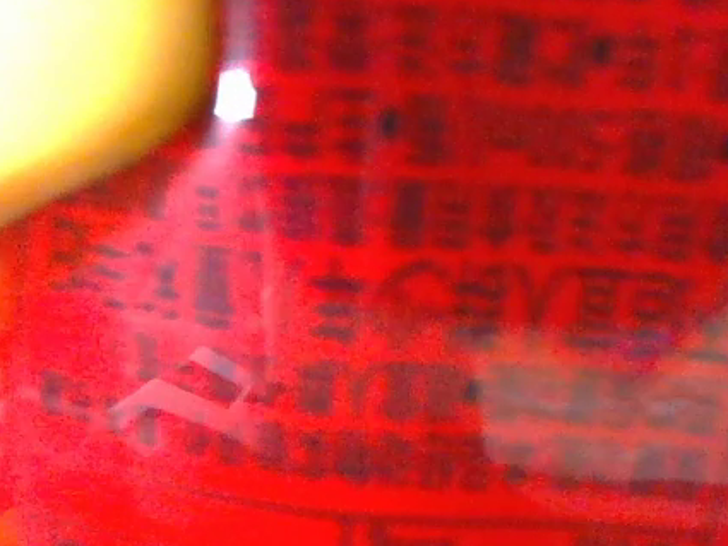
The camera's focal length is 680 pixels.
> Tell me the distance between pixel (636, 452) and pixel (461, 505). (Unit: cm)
1.5 cm
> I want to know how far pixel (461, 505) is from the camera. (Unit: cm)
5.2 cm
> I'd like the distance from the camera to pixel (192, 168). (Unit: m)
0.045 m
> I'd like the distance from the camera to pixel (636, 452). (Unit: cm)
5.4 cm
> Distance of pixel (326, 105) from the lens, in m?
0.044 m
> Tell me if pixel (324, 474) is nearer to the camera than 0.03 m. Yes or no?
No
